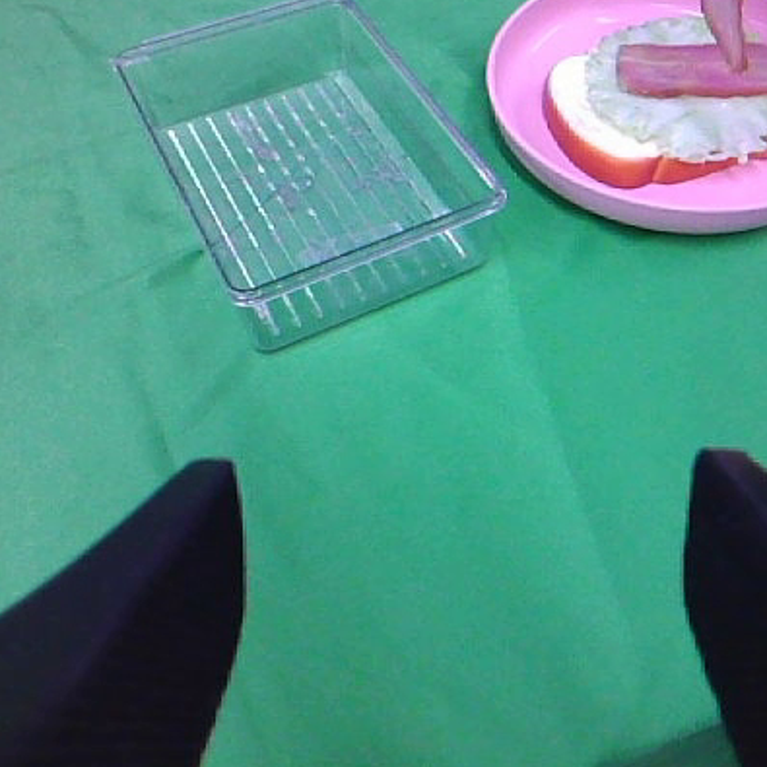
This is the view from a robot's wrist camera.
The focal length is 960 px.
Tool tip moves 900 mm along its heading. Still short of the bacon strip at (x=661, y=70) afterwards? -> No
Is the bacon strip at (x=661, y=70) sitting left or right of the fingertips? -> right
